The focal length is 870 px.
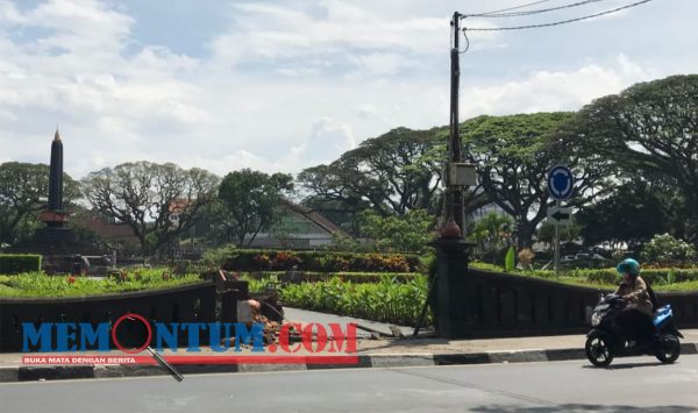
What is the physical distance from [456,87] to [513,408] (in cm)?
1090

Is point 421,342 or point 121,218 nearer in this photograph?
point 421,342

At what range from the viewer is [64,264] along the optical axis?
50531 millimetres

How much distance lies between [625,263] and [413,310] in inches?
188

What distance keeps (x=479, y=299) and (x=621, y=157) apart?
147ft

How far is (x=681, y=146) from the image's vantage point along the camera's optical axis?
53.5 meters

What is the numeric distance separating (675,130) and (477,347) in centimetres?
4436

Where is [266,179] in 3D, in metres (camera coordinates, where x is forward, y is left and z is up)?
(77.94, 7.38, 2.41)

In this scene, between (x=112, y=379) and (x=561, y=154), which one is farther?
(x=561, y=154)

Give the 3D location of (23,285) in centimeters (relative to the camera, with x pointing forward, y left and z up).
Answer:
(1767, 663, -161)

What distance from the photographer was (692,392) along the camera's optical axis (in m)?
8.80

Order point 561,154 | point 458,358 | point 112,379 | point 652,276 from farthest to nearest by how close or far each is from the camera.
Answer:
point 561,154, point 652,276, point 458,358, point 112,379

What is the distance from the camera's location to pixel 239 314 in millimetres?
12445

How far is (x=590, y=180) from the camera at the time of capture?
62.5 m

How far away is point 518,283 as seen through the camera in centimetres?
1433

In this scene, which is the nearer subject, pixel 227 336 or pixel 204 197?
pixel 227 336

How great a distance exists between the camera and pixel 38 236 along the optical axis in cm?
6494

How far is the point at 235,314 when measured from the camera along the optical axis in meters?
12.5

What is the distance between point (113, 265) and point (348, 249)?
1630 centimetres

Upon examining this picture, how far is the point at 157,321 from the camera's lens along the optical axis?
11.9m

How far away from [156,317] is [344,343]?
2715mm

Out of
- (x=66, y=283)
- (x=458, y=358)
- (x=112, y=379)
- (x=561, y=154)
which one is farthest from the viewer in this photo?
(x=561, y=154)

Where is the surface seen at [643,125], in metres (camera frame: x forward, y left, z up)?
(53.38, -18.17, 5.02)
